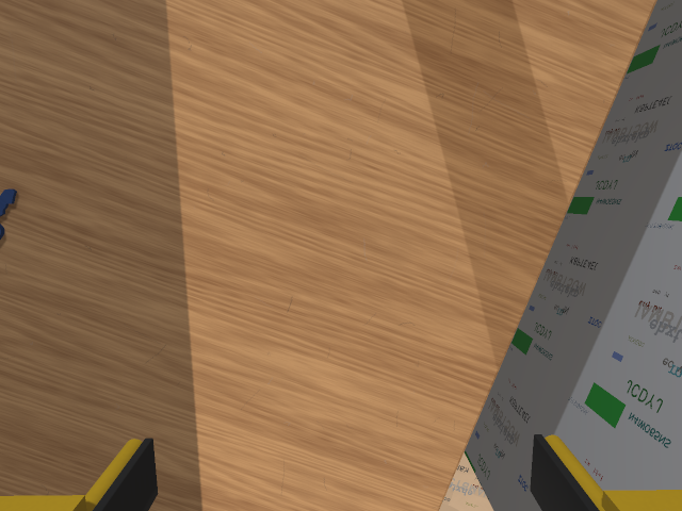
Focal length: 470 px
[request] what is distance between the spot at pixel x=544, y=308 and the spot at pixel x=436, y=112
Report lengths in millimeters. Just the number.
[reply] 480
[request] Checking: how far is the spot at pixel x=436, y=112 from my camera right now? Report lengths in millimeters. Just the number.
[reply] 269
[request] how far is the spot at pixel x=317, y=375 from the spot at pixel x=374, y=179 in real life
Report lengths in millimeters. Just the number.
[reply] 123
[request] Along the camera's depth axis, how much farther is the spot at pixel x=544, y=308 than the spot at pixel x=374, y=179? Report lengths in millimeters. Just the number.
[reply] 386
